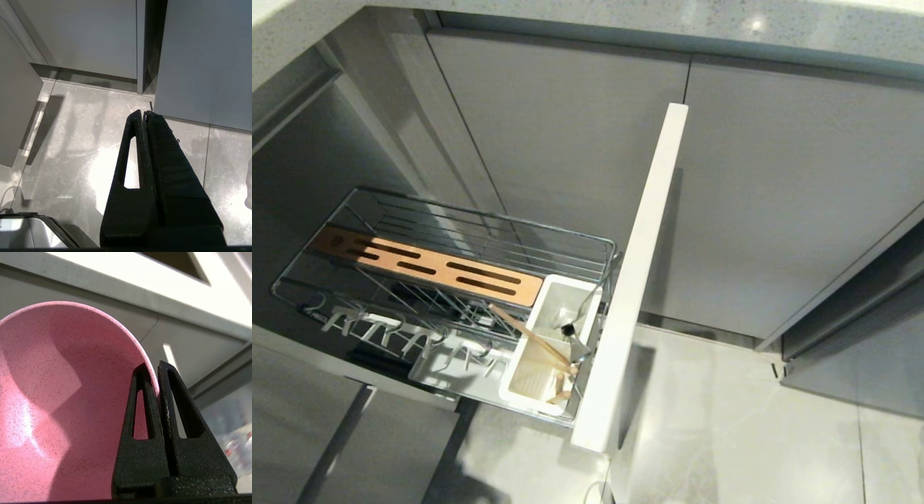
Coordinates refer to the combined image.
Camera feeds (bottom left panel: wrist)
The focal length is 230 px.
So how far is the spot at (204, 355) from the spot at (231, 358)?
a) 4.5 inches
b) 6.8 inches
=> a) 4.5 inches
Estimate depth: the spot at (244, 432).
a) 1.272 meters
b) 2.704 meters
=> a) 1.272 meters
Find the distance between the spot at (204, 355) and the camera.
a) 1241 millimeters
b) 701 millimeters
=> b) 701 millimeters
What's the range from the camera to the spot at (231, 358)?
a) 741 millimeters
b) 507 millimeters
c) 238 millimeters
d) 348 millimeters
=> a) 741 millimeters
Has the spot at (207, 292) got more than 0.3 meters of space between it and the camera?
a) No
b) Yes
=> b) Yes
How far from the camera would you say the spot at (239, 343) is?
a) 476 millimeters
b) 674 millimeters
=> b) 674 millimeters
